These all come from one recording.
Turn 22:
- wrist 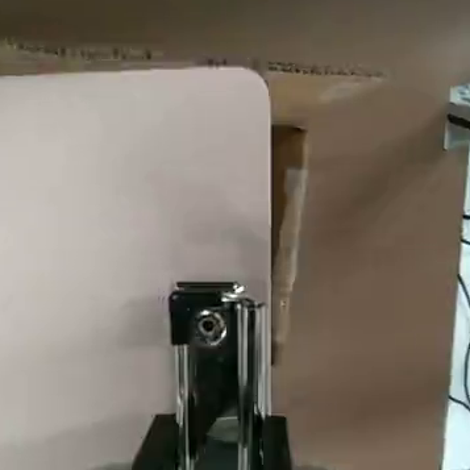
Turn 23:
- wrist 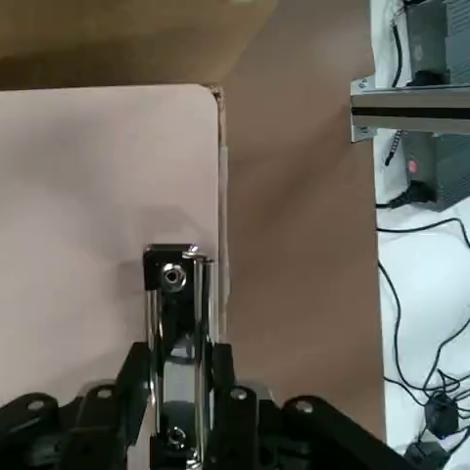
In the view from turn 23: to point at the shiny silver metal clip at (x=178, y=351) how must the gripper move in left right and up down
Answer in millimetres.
left: 1 / up: 10
